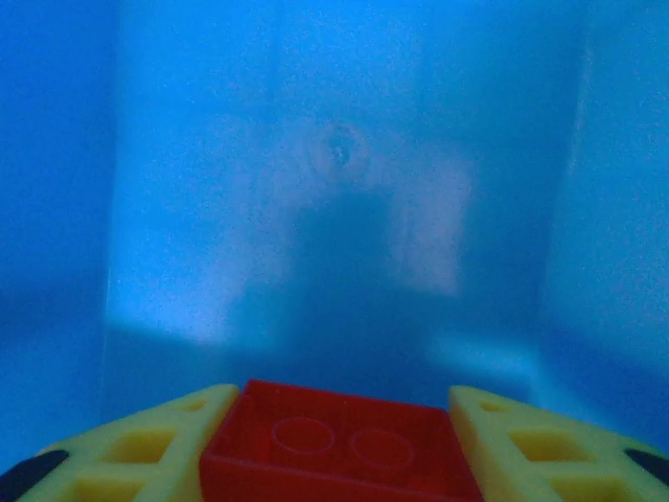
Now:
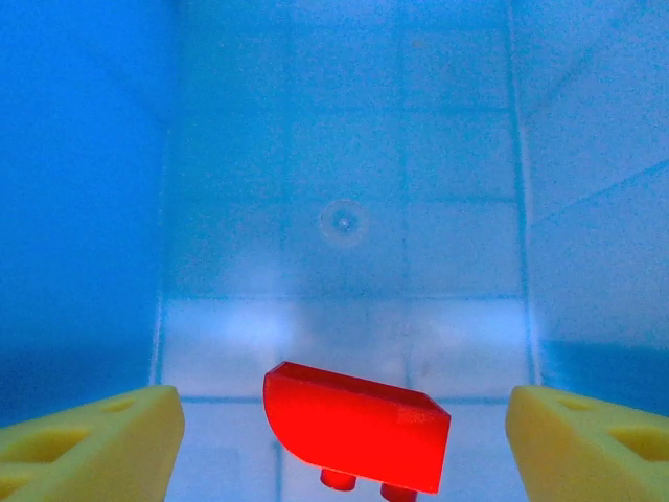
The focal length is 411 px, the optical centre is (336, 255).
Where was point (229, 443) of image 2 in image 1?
out of view
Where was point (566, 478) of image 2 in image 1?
on the gripper
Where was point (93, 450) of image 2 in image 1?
on the gripper
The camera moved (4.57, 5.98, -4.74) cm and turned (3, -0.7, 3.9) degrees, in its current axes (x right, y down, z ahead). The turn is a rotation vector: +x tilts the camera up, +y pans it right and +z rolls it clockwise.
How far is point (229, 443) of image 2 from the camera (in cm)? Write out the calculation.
In image 1: out of view, so can't triangulate
Depth by eye ≈ 16.8 cm
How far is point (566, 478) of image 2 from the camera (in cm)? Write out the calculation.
In image 1: it moves with the camera, so can't triangulate
Depth by eye ≈ 7.2 cm
